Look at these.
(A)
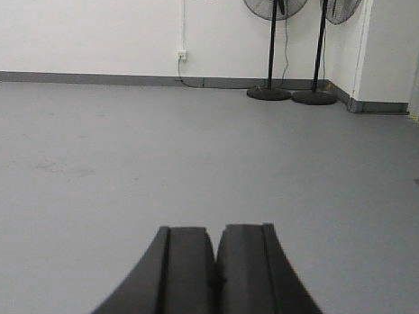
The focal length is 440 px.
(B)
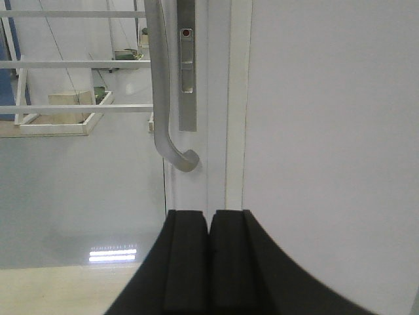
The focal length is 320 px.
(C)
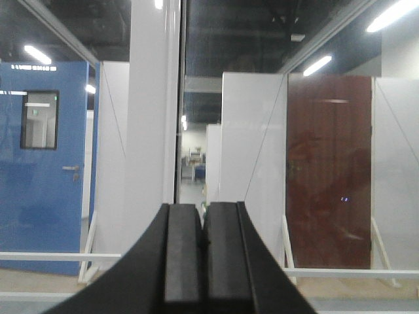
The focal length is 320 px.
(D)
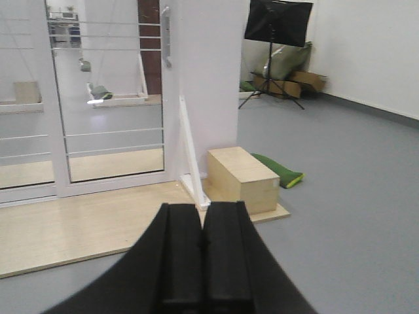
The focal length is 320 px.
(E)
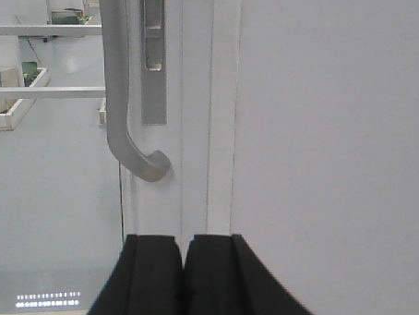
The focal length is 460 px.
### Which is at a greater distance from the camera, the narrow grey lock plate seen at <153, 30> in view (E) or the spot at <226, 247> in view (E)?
The narrow grey lock plate seen at <153, 30> in view (E)

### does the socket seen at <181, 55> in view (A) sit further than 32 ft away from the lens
No

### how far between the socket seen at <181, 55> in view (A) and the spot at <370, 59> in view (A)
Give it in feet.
5.3 ft

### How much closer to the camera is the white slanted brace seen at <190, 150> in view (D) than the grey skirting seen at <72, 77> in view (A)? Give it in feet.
7.3 ft

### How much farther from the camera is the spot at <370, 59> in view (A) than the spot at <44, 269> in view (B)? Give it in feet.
6.5 ft

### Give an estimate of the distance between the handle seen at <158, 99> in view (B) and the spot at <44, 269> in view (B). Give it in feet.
3.9 ft

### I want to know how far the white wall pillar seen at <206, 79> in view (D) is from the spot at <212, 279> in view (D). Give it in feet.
6.3 ft

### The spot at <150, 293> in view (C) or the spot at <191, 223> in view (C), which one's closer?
The spot at <150, 293> in view (C)

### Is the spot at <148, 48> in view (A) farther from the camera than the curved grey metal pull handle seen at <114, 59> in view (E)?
Yes

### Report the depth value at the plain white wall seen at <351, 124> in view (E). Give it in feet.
1.7 ft

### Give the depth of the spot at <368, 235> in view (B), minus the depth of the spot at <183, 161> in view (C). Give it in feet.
0.4 ft

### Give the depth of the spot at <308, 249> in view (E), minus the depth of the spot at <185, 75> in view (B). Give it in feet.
0.5 ft

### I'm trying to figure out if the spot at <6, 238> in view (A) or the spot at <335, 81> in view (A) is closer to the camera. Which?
The spot at <6, 238> in view (A)

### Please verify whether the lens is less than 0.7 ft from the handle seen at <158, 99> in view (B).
No

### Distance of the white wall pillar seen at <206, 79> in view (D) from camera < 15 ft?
Yes

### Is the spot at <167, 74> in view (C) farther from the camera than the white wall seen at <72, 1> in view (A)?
No

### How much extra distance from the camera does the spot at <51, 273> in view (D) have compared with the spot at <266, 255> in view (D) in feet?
4.0 ft

